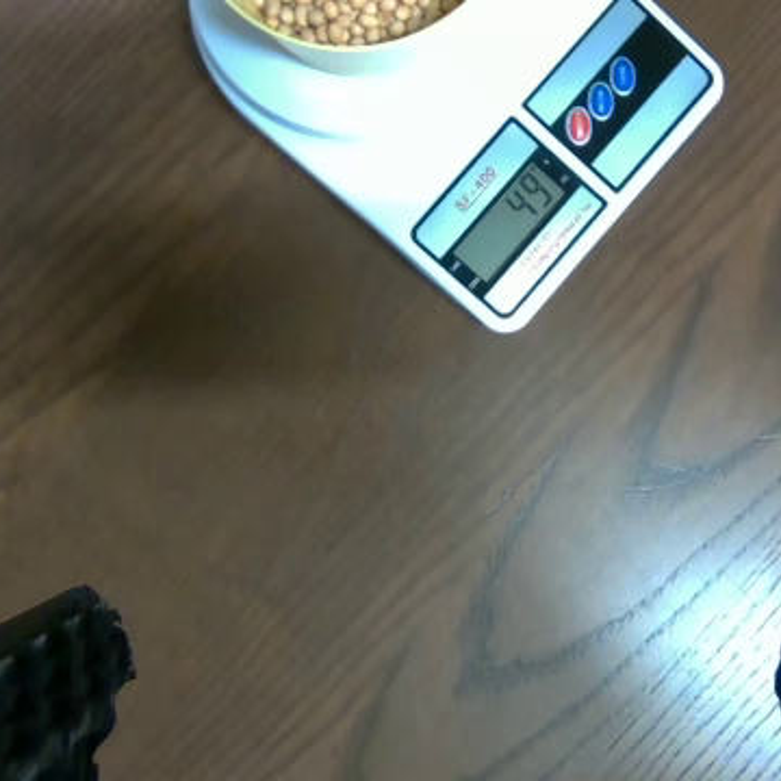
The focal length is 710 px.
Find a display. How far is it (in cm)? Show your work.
Pixel: (530, 196)
Endpoints: (471, 268), (548, 176)
Apparent size = sqrt((548 - 471)^2 + (268 - 176)^2) = 120 px
Actual size: about 5.1 cm
Distance = focal length * actual size / apparent size = 710 * 5.1 / 120 = 30.2 cm
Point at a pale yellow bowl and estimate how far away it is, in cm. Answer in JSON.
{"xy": [380, 57], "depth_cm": 25.2}
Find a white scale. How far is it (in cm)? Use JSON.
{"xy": [491, 150], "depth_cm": 29.7}
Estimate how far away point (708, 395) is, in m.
0.313
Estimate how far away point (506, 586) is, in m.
0.309
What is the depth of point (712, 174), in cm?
31.7
